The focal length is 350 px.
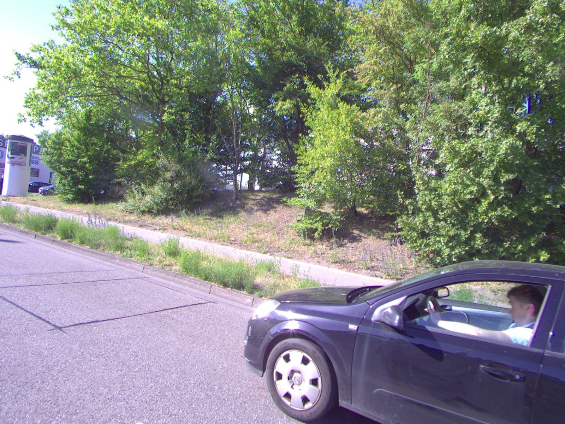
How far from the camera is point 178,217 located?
15756 mm

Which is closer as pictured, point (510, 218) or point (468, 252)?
point (510, 218)

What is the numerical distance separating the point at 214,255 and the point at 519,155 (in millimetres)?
7334

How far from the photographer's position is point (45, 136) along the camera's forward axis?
21065mm

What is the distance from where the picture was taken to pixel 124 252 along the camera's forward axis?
859 centimetres

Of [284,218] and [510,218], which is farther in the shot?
[284,218]

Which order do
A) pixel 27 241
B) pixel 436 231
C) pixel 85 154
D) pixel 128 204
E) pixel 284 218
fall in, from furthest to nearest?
pixel 85 154
pixel 128 204
pixel 284 218
pixel 27 241
pixel 436 231

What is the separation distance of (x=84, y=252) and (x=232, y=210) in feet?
24.8

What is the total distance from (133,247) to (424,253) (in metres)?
7.54

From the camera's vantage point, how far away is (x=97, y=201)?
66.1 feet

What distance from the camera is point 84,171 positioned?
1935 cm

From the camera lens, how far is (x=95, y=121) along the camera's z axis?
61.7ft

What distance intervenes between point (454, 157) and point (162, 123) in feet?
51.9

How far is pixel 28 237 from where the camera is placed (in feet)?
34.6

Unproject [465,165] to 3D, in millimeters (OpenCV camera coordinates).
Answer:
(4497, -1102, 8455)

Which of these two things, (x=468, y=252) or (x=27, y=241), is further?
(x=27, y=241)

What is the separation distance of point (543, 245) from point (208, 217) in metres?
11.9

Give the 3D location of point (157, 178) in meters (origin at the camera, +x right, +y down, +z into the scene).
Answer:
(-6.09, -1.58, 17.31)

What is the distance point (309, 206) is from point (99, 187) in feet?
43.6

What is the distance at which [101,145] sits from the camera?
65.6 feet

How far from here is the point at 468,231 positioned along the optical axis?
849 cm

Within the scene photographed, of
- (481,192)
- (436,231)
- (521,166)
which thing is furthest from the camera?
(436,231)

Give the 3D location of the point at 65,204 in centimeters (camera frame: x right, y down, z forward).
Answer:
(-1217, -39, 1997)
